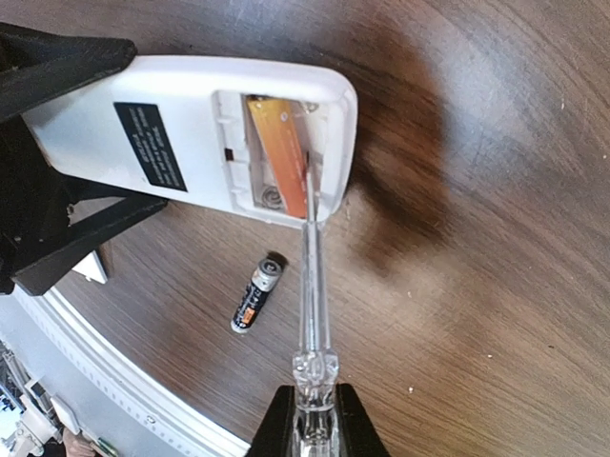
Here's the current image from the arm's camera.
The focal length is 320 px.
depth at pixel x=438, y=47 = 8 cm
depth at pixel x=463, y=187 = 10 cm
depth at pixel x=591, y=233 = 9 cm
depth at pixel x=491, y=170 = 9 cm
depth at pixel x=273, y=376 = 17 cm
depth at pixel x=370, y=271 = 12 cm
